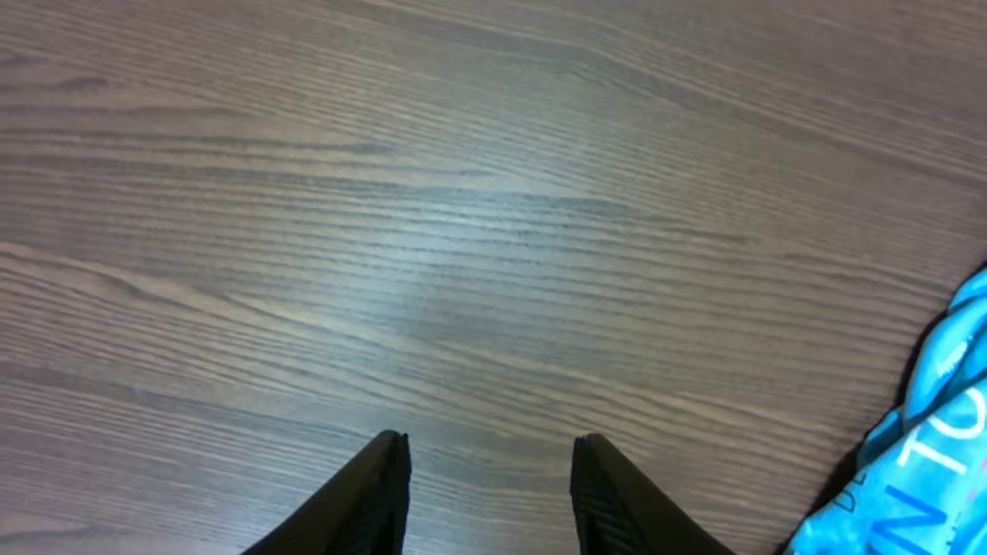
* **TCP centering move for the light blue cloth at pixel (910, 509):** right by 27 cm, then down by 20 cm
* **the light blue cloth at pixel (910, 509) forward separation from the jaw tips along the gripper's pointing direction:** 16 cm
